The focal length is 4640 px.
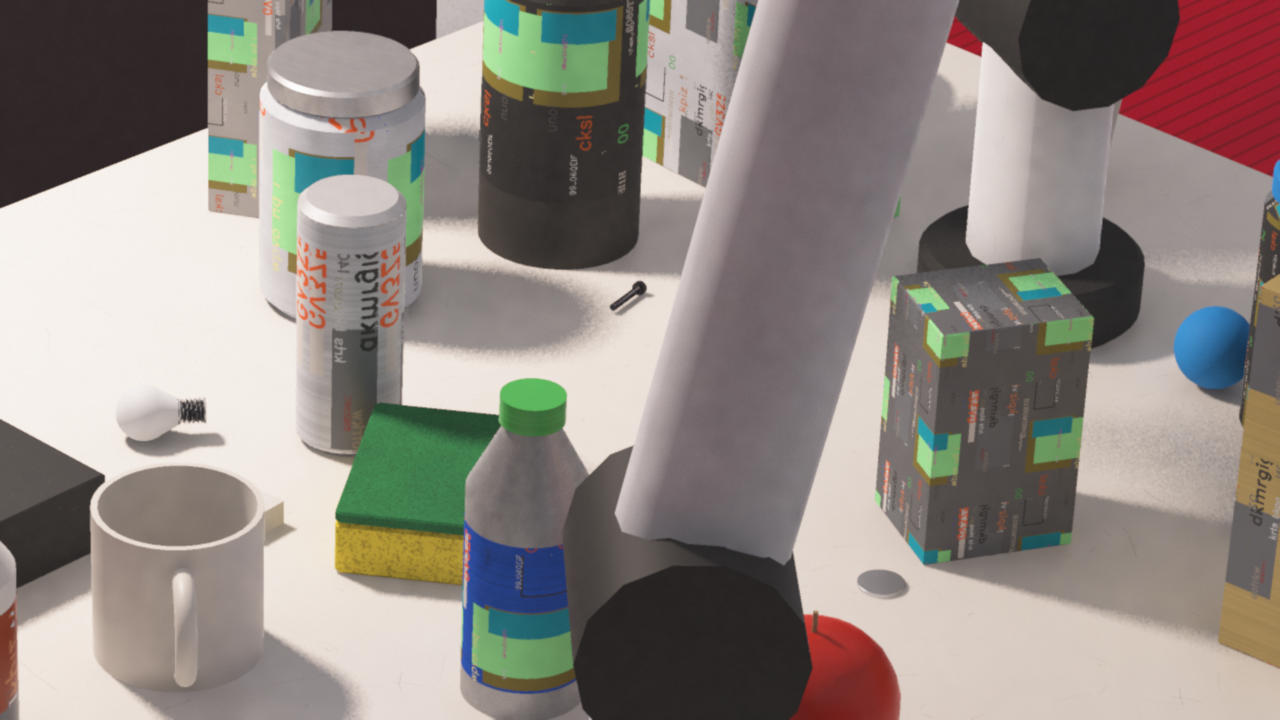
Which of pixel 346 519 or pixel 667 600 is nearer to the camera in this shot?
pixel 667 600

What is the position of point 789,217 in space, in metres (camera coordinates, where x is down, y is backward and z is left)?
(-0.055, -1.776, -0.057)

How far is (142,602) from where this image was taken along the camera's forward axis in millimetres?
2087

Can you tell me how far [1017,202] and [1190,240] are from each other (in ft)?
0.58

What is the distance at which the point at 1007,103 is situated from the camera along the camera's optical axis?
7.842 feet

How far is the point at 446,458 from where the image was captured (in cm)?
223.7

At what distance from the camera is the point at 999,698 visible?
2133mm

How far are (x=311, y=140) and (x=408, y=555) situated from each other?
27.4 centimetres

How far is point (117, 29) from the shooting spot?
2.88m

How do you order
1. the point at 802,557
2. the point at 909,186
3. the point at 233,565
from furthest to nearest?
the point at 909,186 → the point at 802,557 → the point at 233,565

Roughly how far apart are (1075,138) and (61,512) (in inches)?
22.50

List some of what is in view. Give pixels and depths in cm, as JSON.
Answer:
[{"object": "sponge", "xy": [410, 493], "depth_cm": 220.6}, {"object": "mug", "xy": [177, 576], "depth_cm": 206.9}]

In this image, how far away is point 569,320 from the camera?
8.001ft

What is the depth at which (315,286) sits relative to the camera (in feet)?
7.41

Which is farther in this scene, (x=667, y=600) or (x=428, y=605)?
(x=428, y=605)

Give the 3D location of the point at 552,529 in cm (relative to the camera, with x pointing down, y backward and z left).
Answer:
(7.5, -205.3, 3.9)

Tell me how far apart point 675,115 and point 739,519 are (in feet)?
2.53

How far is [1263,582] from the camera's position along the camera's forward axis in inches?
84.77
